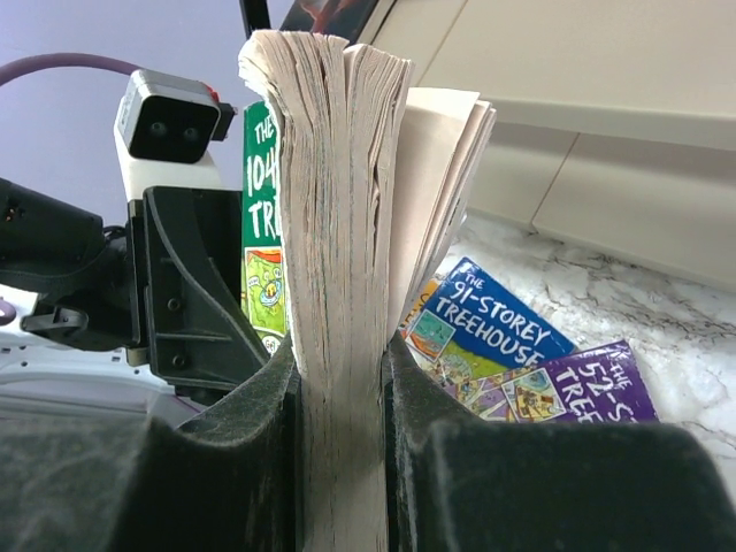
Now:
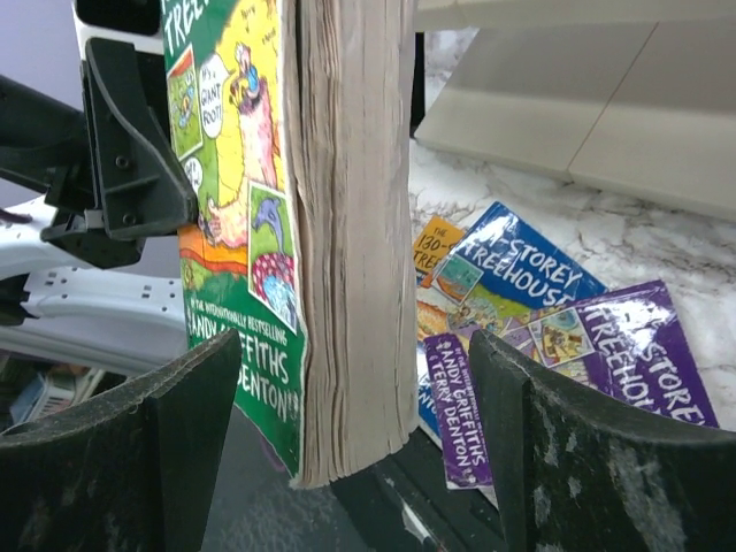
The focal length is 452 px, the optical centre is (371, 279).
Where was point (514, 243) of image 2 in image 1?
[484, 300]
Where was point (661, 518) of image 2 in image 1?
on the gripper
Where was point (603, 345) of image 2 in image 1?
[574, 406]
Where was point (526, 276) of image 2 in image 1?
[497, 333]
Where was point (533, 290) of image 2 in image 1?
[504, 347]
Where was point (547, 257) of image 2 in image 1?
[517, 314]
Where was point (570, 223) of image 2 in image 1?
[537, 274]
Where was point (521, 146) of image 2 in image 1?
[486, 196]
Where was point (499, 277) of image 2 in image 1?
[471, 334]
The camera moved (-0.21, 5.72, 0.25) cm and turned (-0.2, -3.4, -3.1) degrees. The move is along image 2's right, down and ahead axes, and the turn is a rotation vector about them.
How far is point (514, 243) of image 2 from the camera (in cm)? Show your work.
Same point in image 1: (484, 300)
Lens distortion: small
With the camera's turn undone = (484, 300) rotated by (0.2, 3.4, 3.1) degrees = (512, 306)
Disparity in y = 306 - 243 = 63 px
Pixels from centre = 306 - 279 = 27 px
Depth = (focal length * move down - pixels from centre * move ahead) / disparity = (452 * 5.72 - 27 * 0.25) / 63 = (2585.44 - 6.75) / 63 = 2578.69 / 63 = 40.9 cm
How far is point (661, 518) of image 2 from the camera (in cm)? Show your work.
Same point in image 1: it moves with the camera, so can't triangulate
Estimated depth: about 5.5 cm
